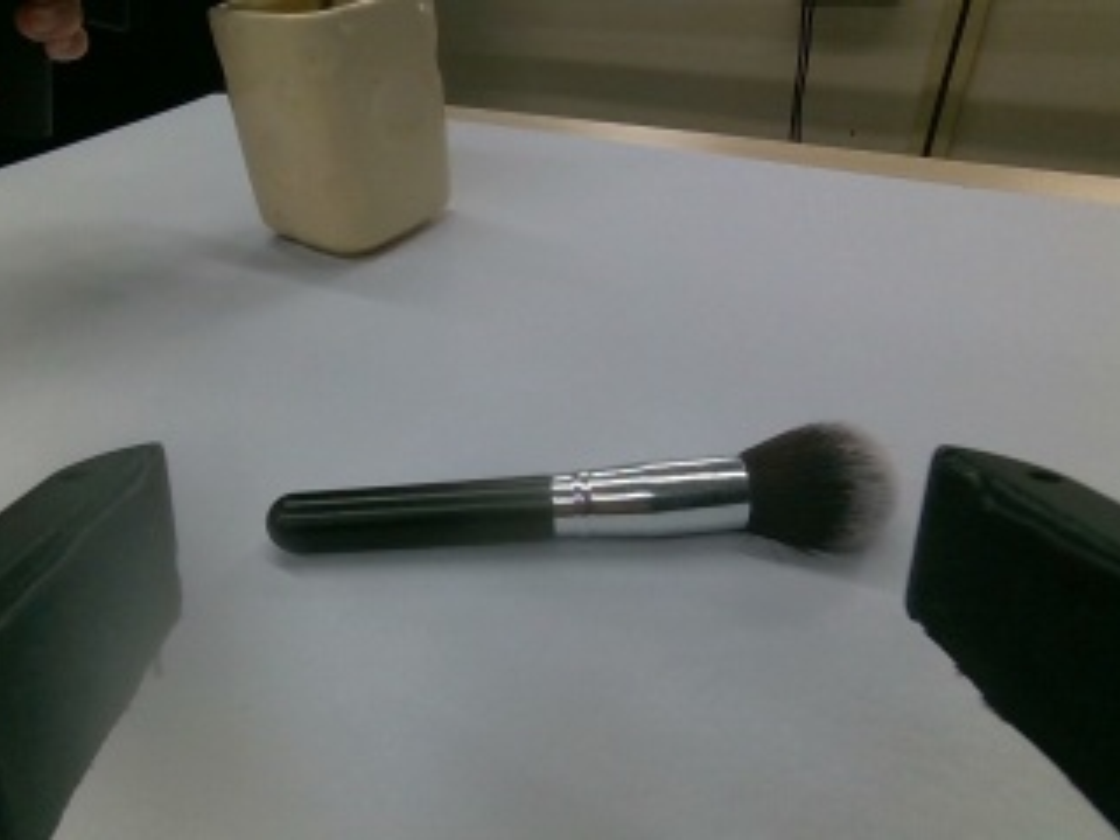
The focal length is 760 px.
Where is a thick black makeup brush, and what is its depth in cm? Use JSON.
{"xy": [799, 491], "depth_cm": 19.0}
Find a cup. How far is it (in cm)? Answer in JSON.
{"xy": [327, 61], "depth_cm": 31.0}
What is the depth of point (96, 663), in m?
0.07
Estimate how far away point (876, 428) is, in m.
0.23
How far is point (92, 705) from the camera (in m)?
0.07
